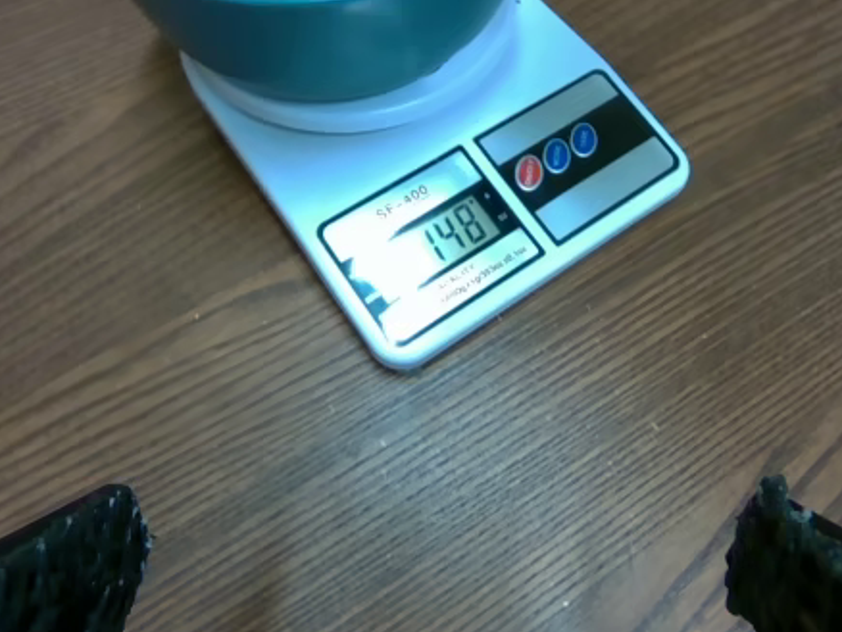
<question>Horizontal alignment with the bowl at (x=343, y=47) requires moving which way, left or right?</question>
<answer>left</answer>
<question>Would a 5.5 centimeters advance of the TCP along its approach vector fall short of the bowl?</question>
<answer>yep</answer>
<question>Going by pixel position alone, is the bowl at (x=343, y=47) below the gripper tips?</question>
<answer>nope</answer>
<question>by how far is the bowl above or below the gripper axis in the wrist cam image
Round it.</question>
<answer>up 6 centimeters</answer>
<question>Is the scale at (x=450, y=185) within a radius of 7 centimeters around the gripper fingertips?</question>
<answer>nope</answer>
